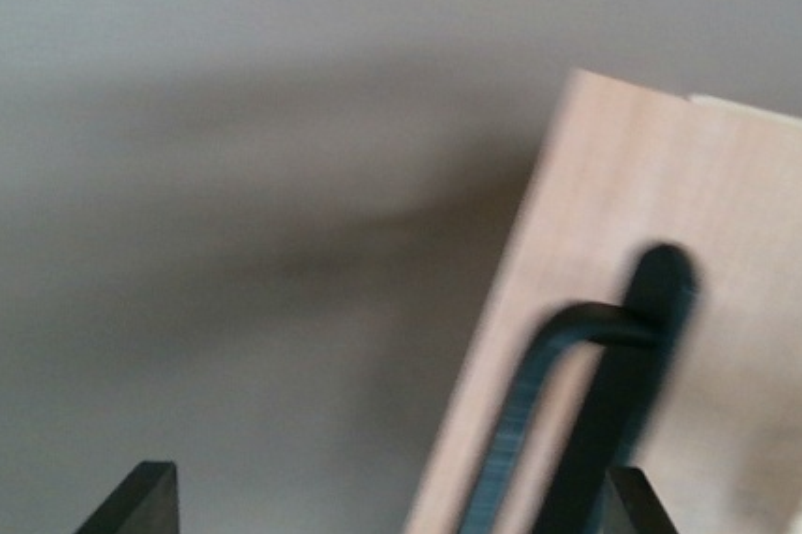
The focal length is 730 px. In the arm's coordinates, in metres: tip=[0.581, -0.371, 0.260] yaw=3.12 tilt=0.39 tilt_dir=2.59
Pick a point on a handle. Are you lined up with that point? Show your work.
Handle: pixel (585, 459)
Where the gripper would land: (252, 143)
Offset right in the picture ≈ 0.065 m
Offset up in the picture ≈ -0.041 m
Picture right, in the arm's axes = (cos(yaw), sin(yaw)) = (cos(3.12), sin(3.12)) = (-1.000, 0.022)
Picture up, in the arm's axes = (-sin(yaw), cos(yaw)) = (-0.022, -1.000)
Move = offset right * picture right + offset up * picture up = 0.065 * (-1.000, 0.022) + (-0.041) * (-0.022, -1.000) = (-0.064, 0.042) m
New position = tip + move = (0.581, -0.371) + (-0.064, 0.042) = (0.517, -0.329) m
Distance to move = sqrt((-0.064)^2 + 0.042^2) = 0.077 m
Lined up (within 0.02 m)? 0.077 >= 0.02, so no
